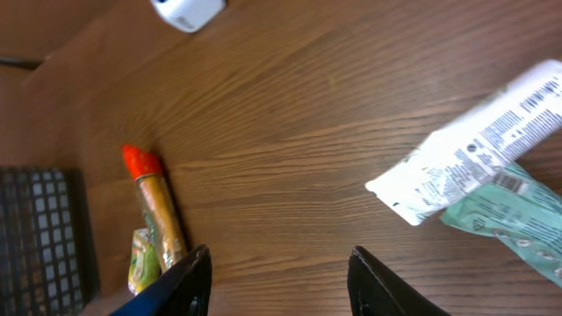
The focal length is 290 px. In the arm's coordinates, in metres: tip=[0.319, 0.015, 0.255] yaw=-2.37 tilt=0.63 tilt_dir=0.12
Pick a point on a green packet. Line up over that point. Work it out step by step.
Green packet: pixel (510, 211)
Spot straight below the gripper: (392, 179)
Offset right in the picture ~ 0.099 m
Offset up in the picture ~ -0.021 m
Picture right, in the arm's axes = (cos(yaw), sin(yaw)) = (cos(-2.37), sin(-2.37)) = (-0.717, -0.697)
Picture up, in the arm's axes = (-sin(yaw), cos(yaw)) = (0.697, -0.717)
Move = offset right * picture right + offset up * picture up = 0.099 * (-0.717, -0.697) + (-0.021) * (0.697, -0.717) = (-0.086, -0.054) m
Goal = tip + move = (0.319, 0.015) + (-0.086, -0.054) = (0.233, -0.039) m
Distance to move = sqrt((-0.086)**2 + (-0.054)**2) = 0.102 m
Lined up before the move (within 0.02 m)? 0.102 >= 0.02, so no
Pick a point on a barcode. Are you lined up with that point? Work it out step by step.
Barcode: pixel (506, 181)
Spot straight below the gripper: (392, 179)
Offset right in the picture ~ 0.094 m
Offset up in the picture ~ 0.006 m
Picture right, in the arm's axes = (cos(yaw), sin(yaw)) = (cos(-2.37), sin(-2.37)) = (-0.717, -0.697)
Picture up, in the arm's axes = (-sin(yaw), cos(yaw)) = (0.697, -0.717)
Move = offset right * picture right + offset up * picture up = 0.094 * (-0.717, -0.697) + 0.006 * (0.697, -0.717) = (-0.063, -0.070) m
Goal = tip + move = (0.319, 0.015) + (-0.063, -0.070) = (0.256, -0.055) m
Distance to move = sqrt((-0.063)**2 + (-0.070)**2) = 0.094 m
Lined up (within 0.02 m)? 0.094 >= 0.02, so no
